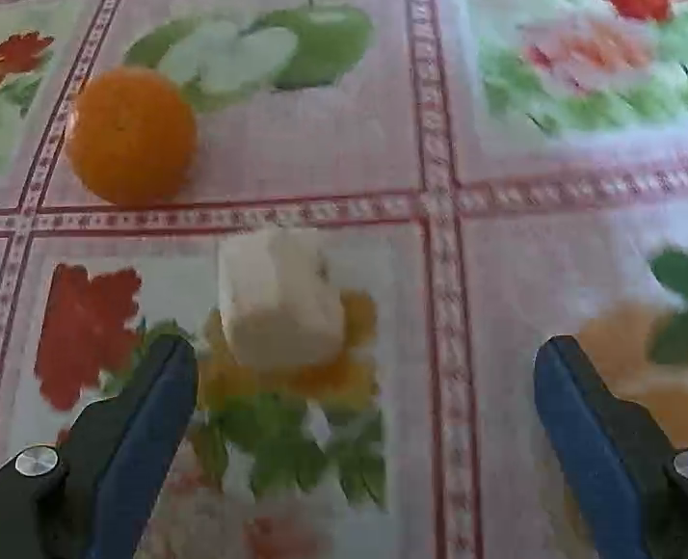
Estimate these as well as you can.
Question: Range to the orange at pixel (133,133)?
Answer: 13.7 cm

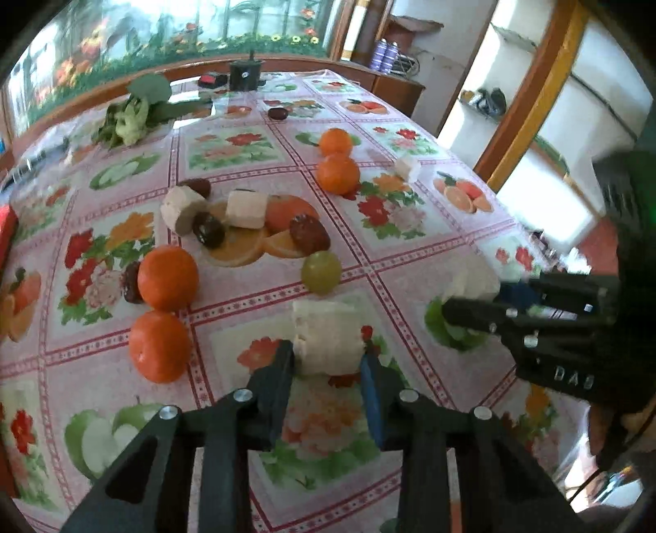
Question: Range to the white chunk at pixel (326,342)?
Answer: 10.9 cm

